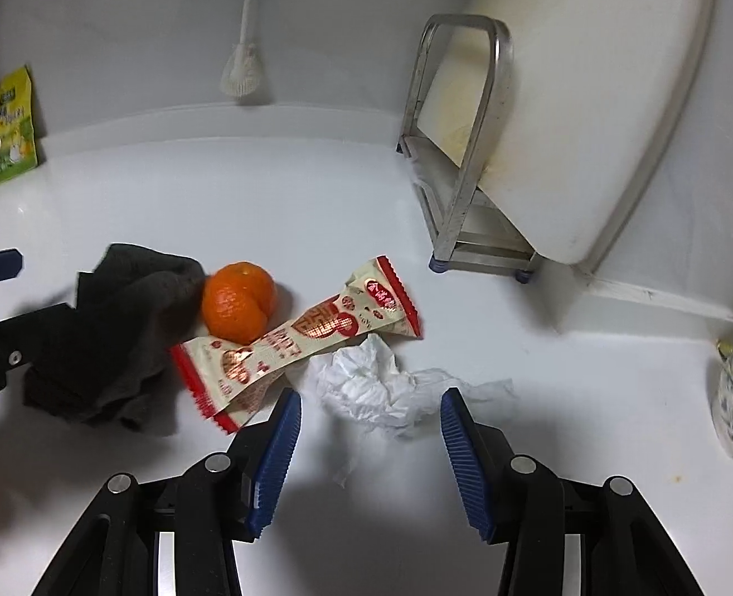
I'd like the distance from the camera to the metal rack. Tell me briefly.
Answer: The metal rack sits 6.9 in from the camera.
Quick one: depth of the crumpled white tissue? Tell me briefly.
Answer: From where the picture was taken, the crumpled white tissue is about 5.2 in away.
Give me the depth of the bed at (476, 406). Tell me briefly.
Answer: I'd need a view that shows the bed, and this one doesn't.
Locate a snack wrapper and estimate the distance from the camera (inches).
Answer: (302, 335), 5.4 in
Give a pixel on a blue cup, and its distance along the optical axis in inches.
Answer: The camera can't see the blue cup from here.
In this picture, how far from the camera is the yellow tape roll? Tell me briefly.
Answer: I don't see the yellow tape roll anywhere in the frame.
